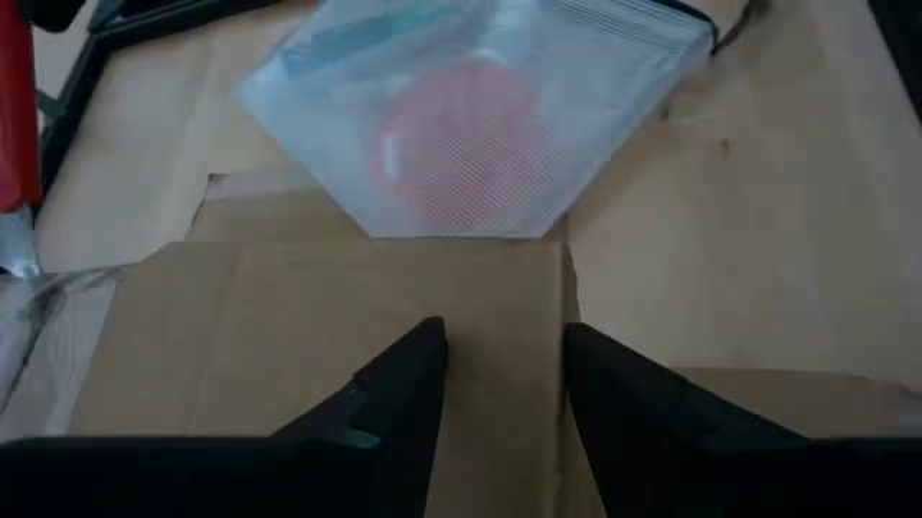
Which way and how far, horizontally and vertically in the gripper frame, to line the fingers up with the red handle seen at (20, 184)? 150 mm to the left; 29 mm up
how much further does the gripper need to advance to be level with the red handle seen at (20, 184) 48 mm
